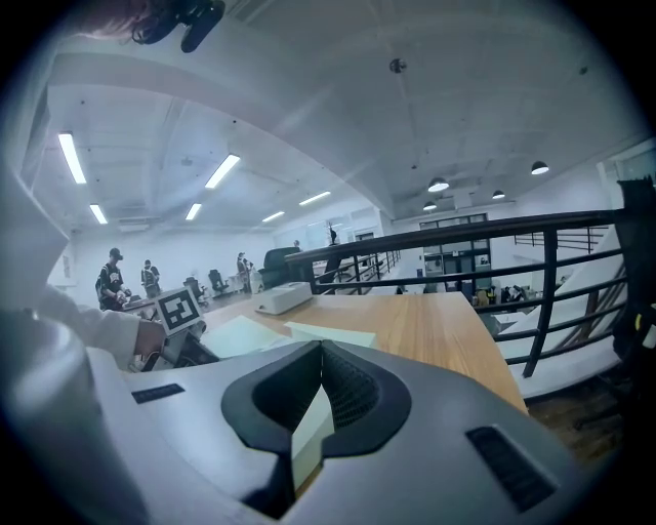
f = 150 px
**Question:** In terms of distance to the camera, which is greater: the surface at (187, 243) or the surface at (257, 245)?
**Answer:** The surface at (257, 245)

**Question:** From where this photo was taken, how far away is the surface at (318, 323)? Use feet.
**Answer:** 1.6 feet

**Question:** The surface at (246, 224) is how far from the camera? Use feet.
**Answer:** 19.2 feet

